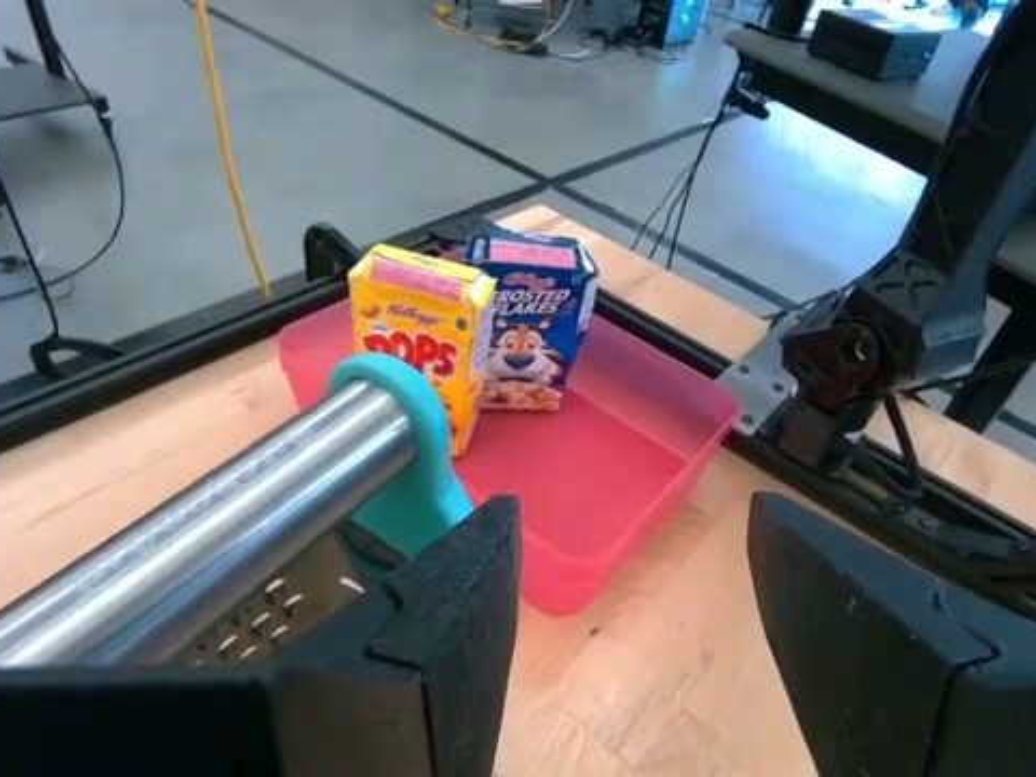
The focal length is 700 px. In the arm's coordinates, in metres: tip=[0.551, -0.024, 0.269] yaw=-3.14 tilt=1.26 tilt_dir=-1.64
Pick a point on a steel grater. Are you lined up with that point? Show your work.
Steel grater: at (193, 519)
Spot straight below the gripper: below the image
Gap right in the image ~ -0.073 m
Gap up in the image ~ 0.010 m
Image right, in the arm's axes = (cos(yaw), sin(yaw)) = (cos(-3.14), sin(-3.14)) = (-1.000, -0.002)
Image up, in the arm's axes = (-sin(yaw), cos(yaw)) = (0.002, -1.000)
Move = gap right * image right + gap up * image up = -0.073 * (-1.000, -0.002) + 0.010 * (0.002, -1.000) = (0.073, -0.010) m
New position = tip + move = (0.551, -0.024) + (0.073, -0.010) = (0.624, -0.034) m
Distance to move = sqrt(0.073**2 + (-0.010)**2) = 0.074 m
Lined up (within 0.02 m)? 0.074 >= 0.02, so no
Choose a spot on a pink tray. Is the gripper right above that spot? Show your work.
Pink tray: at (648, 467)
Spot straight below the gripper: below the image
Gap right in the image ~ 0.100 m
Gap up in the image ~ 0.280 m
Image right, in the arm's axes = (cos(yaw), sin(yaw)) = (cos(-3.14), sin(-3.14)) = (-1.000, -0.002)
Image up, in the arm's axes = (-sin(yaw), cos(yaw)) = (0.002, -1.000)
Move = gap right * image right + gap up * image up = 0.100 * (-1.000, -0.002) + 0.280 * (0.002, -1.000) = (-0.099, -0.280) m
New position = tip + move = (0.551, -0.024) + (-0.099, -0.280) = (0.452, -0.304) m
Distance to move = sqrt((-0.099)**2 + (-0.280)**2) = 0.297 m
Lined up (within 0.02 m)? 0.297 >= 0.02, so no
